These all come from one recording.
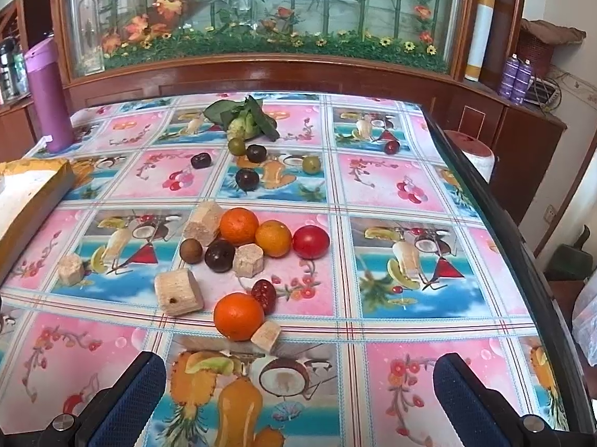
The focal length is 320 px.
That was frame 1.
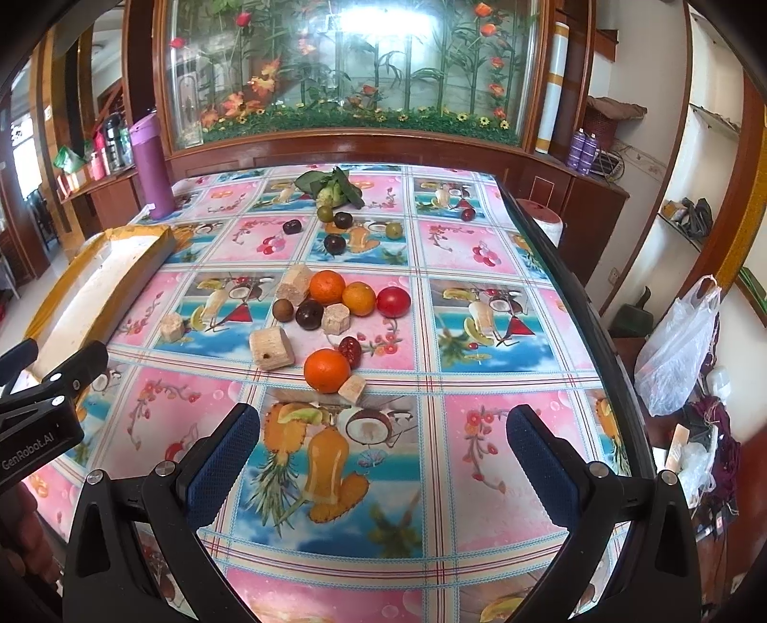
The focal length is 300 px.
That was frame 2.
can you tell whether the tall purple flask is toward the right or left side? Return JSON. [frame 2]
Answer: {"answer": "left"}
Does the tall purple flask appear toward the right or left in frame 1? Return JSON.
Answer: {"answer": "left"}
